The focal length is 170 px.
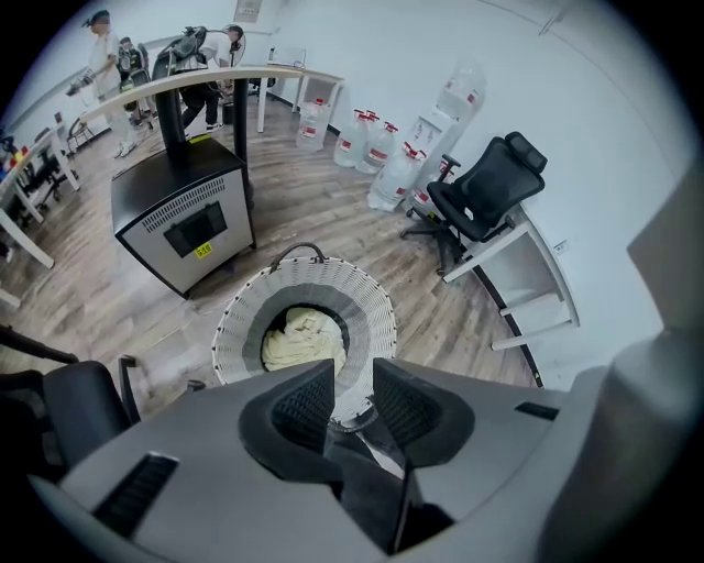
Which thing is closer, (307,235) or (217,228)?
(217,228)

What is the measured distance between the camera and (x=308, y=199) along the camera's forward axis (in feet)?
4.141

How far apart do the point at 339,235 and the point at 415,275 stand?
0.650 m

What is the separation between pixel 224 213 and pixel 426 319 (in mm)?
1272

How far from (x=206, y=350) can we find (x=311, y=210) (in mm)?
1126

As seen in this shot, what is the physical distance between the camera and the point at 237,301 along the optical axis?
37.9cm

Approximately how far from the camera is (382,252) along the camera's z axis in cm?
123.8

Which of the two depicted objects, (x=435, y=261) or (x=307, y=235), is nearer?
(x=307, y=235)

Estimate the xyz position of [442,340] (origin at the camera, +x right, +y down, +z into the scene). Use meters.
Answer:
(0.624, 0.439, 1.020)

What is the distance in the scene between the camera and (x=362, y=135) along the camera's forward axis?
1.454 metres

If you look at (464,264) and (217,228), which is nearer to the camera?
(217,228)

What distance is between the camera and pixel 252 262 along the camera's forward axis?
88.1cm

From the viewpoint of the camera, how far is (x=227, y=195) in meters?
0.504

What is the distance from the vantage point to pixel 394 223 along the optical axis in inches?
57.82

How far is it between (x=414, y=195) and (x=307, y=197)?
1.024 meters

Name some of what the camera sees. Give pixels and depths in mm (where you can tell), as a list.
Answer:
- people (106,54)
- clothes (304,337)
- basket (380,318): 539 mm

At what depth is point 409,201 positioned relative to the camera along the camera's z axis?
158.0 centimetres

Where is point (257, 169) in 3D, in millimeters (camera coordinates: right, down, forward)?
(-866, -986, 1245)
